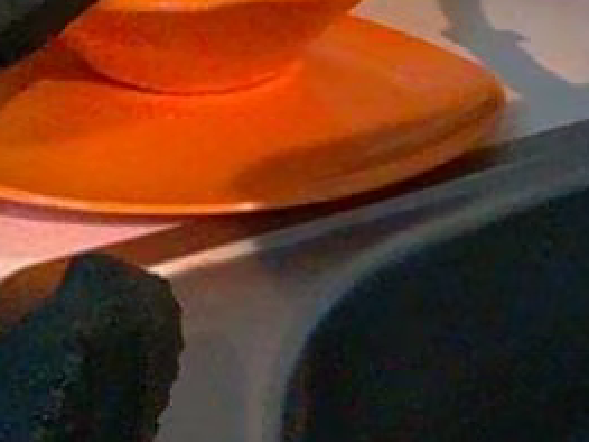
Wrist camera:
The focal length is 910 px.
### More than 30 centimetres between the camera and the spot at pixel (269, 312)?
no

### What's the depth to the spot at pixel (401, 61)? Measure in centimetres.
38.4 centimetres

### What distance is there between the spot at pixel (245, 234) and the spot at pixel (269, 312)? Measure in centimetres.
3.7 centimetres

